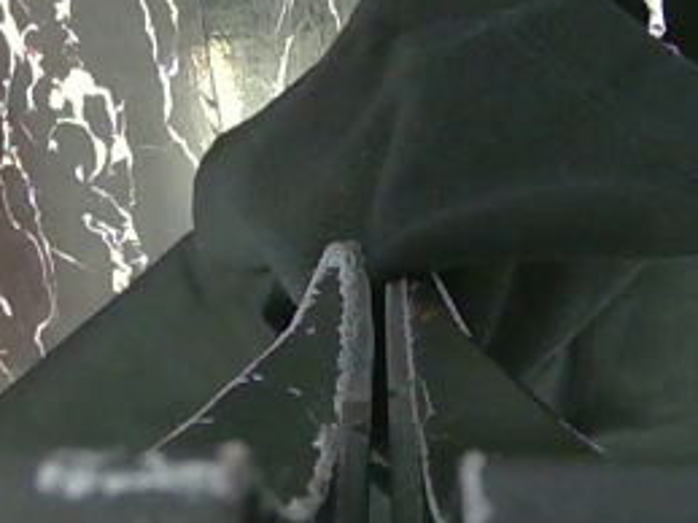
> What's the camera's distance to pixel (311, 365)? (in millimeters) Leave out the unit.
102
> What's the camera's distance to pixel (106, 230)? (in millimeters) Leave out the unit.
434
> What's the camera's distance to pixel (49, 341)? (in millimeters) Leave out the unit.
474
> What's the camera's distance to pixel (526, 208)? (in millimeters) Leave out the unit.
157
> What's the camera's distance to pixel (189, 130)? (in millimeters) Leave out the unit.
396
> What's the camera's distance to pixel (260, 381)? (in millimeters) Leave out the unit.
99
